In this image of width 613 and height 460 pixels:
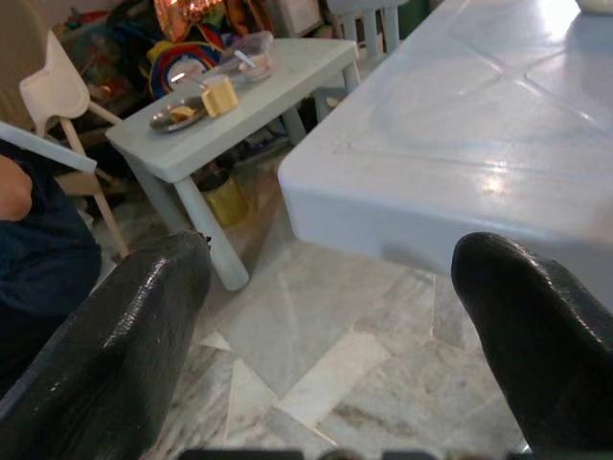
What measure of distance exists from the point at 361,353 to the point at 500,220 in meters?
0.864

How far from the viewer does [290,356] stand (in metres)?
1.000

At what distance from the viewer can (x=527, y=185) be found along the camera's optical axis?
164 millimetres

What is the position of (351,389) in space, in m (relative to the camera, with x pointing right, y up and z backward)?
(0.097, -0.368, -0.902)

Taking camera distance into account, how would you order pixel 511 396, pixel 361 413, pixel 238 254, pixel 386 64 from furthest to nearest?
pixel 238 254, pixel 361 413, pixel 386 64, pixel 511 396

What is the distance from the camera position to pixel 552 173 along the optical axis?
0.547ft

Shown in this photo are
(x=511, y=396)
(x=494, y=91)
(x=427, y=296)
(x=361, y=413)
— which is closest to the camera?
(x=511, y=396)

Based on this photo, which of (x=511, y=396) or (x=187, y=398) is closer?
(x=511, y=396)

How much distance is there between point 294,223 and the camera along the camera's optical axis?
0.761 feet

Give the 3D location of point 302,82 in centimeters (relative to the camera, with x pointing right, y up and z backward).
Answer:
(-1.9, 40.3, -107.7)

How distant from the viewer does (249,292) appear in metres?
1.187

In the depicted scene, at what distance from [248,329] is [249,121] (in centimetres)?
56.1

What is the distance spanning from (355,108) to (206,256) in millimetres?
203

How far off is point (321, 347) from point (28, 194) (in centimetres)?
72.8

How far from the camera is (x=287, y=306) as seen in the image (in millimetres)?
1116

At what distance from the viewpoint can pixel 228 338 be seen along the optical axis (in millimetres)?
1088

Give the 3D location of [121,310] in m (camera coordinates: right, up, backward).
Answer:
(-0.030, -0.013, -0.063)

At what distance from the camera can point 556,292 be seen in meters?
0.068

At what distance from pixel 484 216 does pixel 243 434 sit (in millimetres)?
896

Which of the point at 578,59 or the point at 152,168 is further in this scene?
the point at 152,168

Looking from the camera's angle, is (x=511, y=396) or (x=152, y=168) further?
(x=152, y=168)

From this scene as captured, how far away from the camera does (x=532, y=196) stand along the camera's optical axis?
159 millimetres

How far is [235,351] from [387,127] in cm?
93.1
